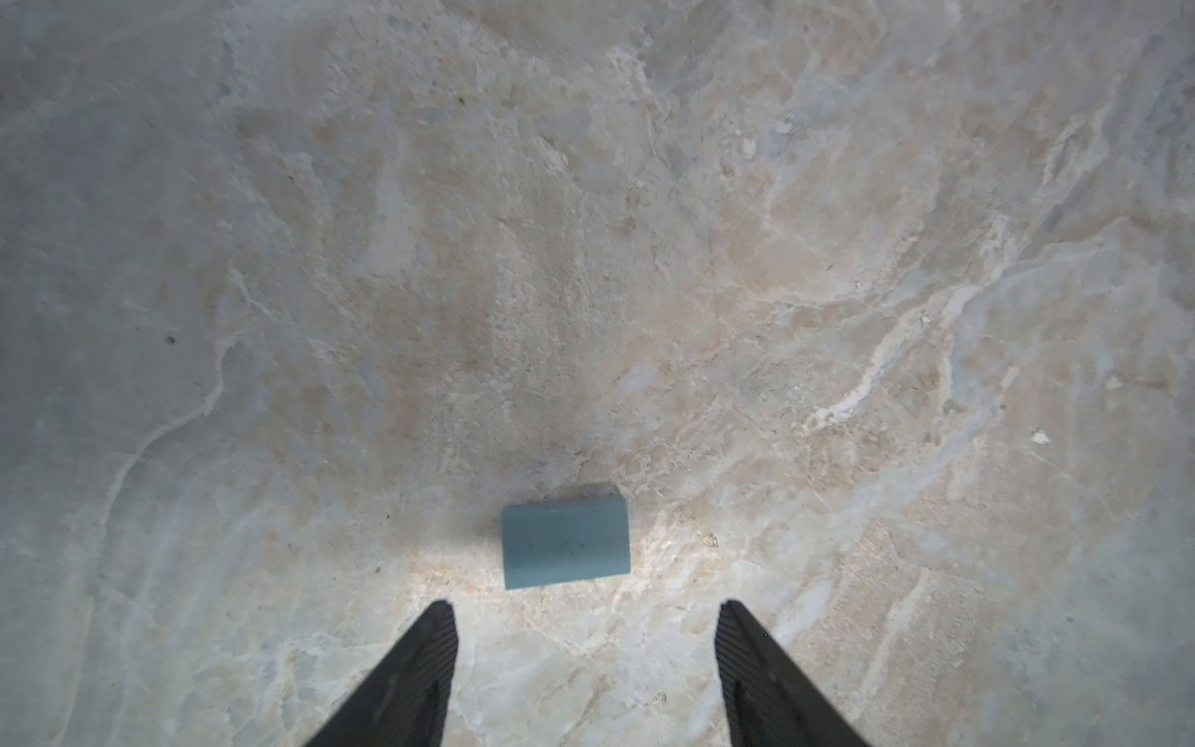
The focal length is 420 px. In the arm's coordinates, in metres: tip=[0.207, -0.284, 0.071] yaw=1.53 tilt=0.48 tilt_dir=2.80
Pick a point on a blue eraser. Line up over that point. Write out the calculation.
Blue eraser: pixel (566, 540)
Going straight down, the gripper lands at: (568, 535)
Offset right in the image ≈ 0.000 m
Offset up in the image ≈ -0.002 m
Image right, in the arm's axes = (cos(yaw), sin(yaw)) = (cos(1.53), sin(1.53)) = (0.041, 0.999)
Image up, in the arm's axes = (-sin(yaw), cos(yaw)) = (-0.999, 0.041)
Move = offset right · image right + offset up · image up = 0.000 · (0.041, 0.999) + (-0.002) · (-0.999, 0.041) = (0.002, 0.000) m
New position = tip + move = (0.207, -0.284) + (0.002, 0.000) = (0.209, -0.284) m
Length of the move = √(0.002² + 0.000²) = 0.002 m
Lined up already (within 0.02 m)? 0.002 < 0.02, so yes
